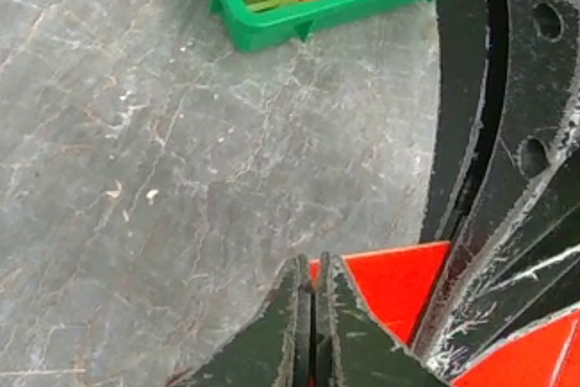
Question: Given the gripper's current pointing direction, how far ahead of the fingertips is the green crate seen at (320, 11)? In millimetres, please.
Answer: The fingertips would draw even with the green crate seen at (320, 11) after a forward move of 329 millimetres.

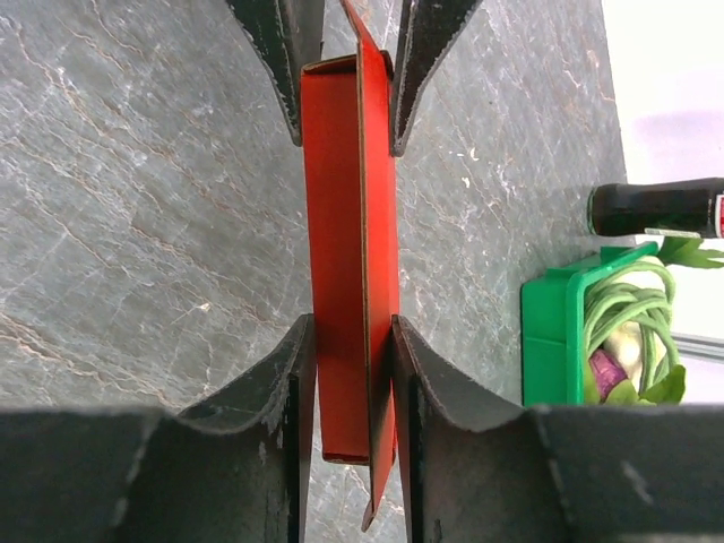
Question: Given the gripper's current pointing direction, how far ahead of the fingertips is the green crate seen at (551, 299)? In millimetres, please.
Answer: The fingertips would draw even with the green crate seen at (551, 299) after a forward move of 154 millimetres.

